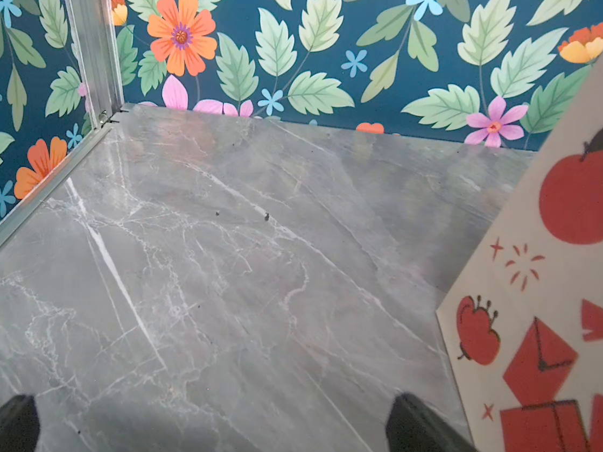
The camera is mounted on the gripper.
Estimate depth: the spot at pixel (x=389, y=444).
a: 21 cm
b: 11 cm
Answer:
b
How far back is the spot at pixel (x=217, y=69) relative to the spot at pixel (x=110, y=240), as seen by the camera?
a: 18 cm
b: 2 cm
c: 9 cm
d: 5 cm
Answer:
a
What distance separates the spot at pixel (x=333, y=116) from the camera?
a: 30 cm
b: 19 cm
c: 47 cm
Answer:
c
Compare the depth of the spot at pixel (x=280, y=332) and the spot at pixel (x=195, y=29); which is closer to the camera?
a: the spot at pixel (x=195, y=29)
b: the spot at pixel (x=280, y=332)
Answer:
b
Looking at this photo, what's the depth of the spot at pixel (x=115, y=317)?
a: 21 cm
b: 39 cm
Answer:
a
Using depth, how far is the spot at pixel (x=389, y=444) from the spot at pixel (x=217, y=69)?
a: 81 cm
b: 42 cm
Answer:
b
